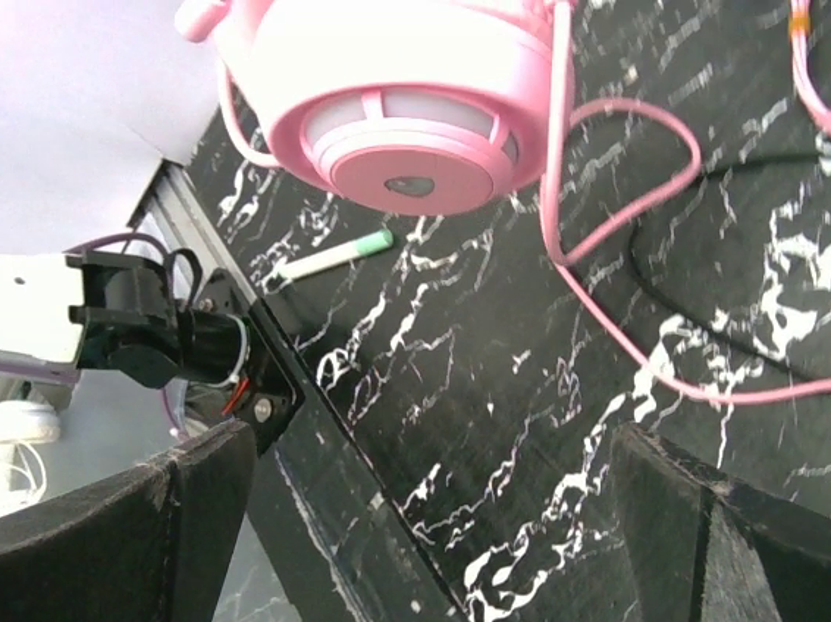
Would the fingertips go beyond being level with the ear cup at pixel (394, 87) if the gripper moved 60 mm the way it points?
No.
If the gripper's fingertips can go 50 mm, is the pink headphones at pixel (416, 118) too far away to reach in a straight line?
Yes.
